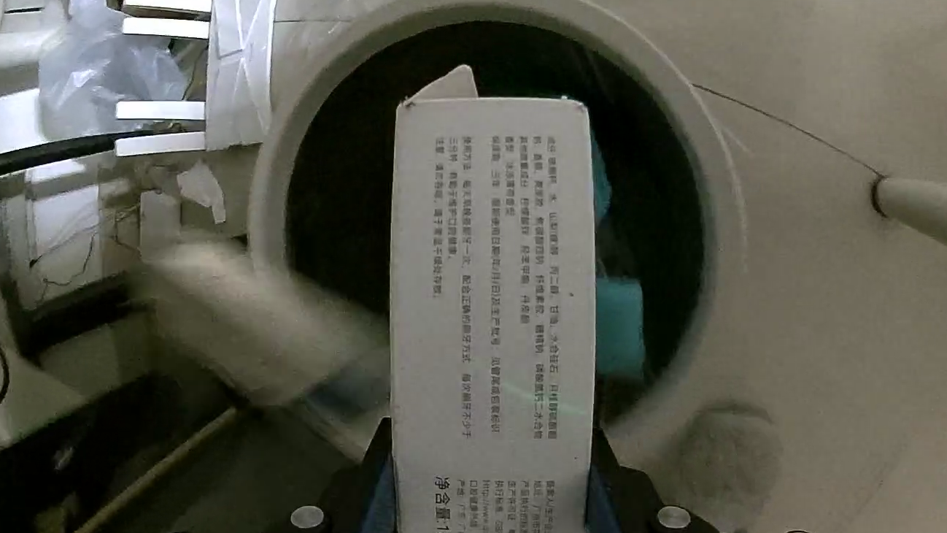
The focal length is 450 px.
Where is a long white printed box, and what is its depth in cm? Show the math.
Position in the image: (493, 180)
Endpoints: (393, 427), (591, 427)
Span in pixels = 591 - 393 = 198 px
True span ≈ 4.7 cm
Depth = focal length · true span / span in pixels = 450 · 4.7 / 198 = 10.7 cm
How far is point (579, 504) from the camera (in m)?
0.101
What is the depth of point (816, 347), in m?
0.365
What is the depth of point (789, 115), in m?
0.312
